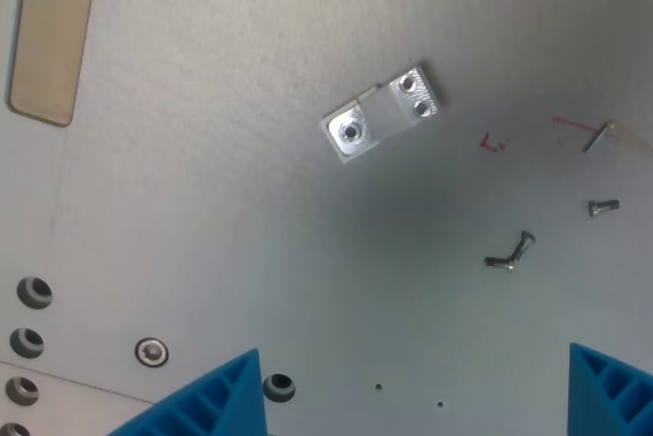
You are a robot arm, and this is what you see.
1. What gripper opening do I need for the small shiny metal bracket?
~0.022 m
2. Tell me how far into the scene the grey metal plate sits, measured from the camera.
~0.385 m
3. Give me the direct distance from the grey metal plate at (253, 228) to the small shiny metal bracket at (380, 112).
~0.092 m
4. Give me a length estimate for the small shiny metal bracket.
~0.052 m
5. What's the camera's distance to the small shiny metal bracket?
~0.337 m
